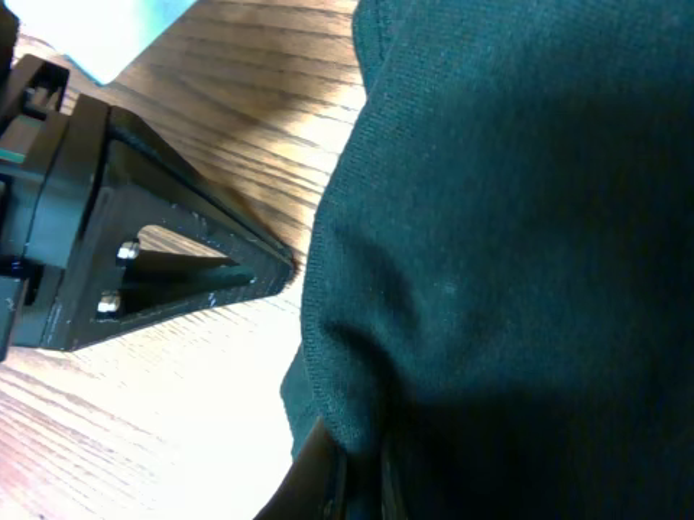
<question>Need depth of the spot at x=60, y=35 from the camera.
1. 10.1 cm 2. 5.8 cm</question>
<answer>1.</answer>
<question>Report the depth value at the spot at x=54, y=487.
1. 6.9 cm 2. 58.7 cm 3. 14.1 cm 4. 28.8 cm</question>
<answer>4.</answer>
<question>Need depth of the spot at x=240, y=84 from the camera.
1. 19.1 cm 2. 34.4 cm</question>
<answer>1.</answer>
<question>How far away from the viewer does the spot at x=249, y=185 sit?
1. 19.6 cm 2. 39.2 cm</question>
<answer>1.</answer>
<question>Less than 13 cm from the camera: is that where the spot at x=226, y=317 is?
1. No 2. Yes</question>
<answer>1.</answer>
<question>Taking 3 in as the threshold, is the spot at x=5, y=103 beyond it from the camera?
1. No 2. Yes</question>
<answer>2.</answer>
